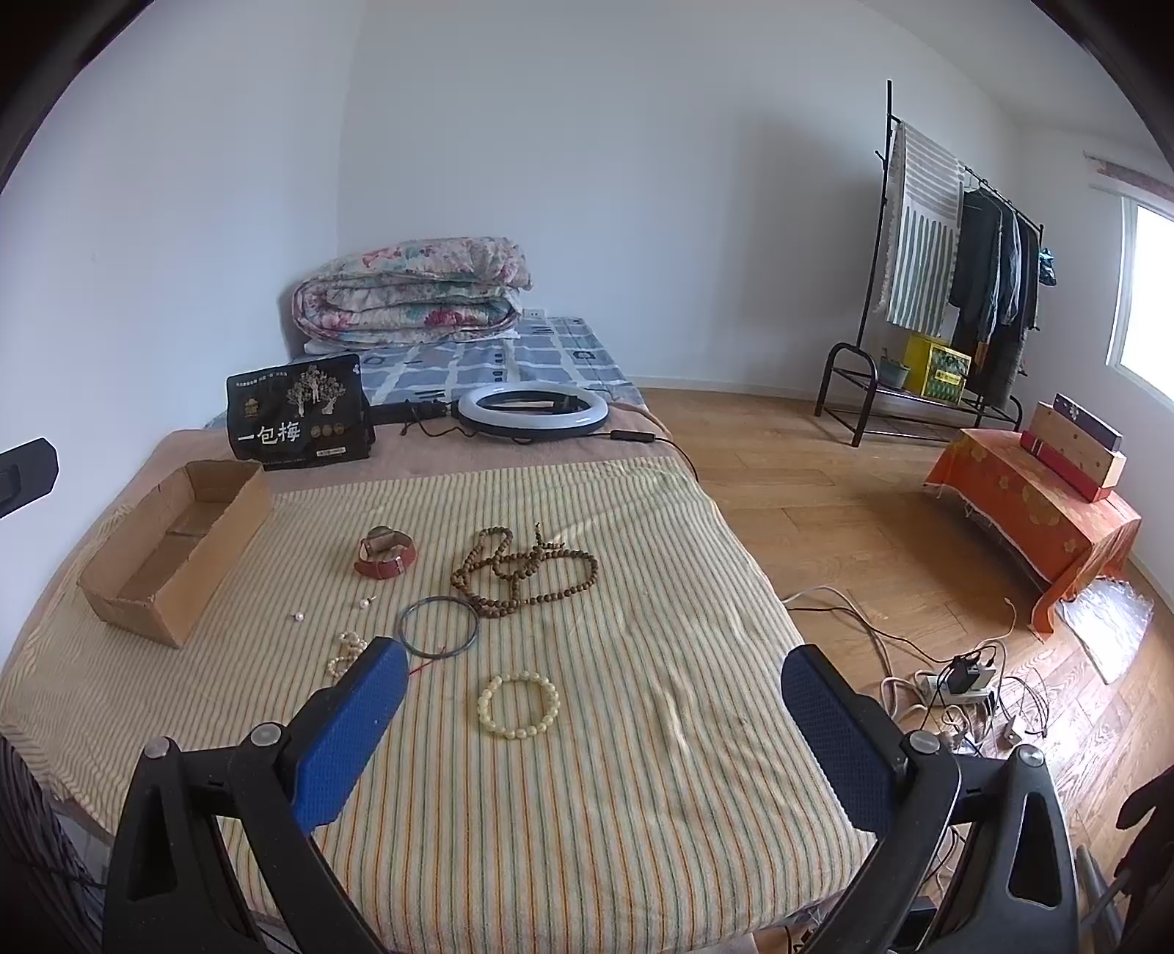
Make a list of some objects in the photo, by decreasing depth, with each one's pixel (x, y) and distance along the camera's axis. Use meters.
1. yellow box: [939, 372], 1.573 m
2. folded floral quilt: [459, 288], 1.183 m
3. white ring light: [578, 411], 0.762 m
4. black snack bag: [316, 412], 0.563 m
5. red watch: [384, 552], 0.439 m
6. brown bead necklace: [513, 568], 0.436 m
7. pearl bracelet: [352, 644], 0.332 m
8. pearl bracelet: [552, 697], 0.314 m

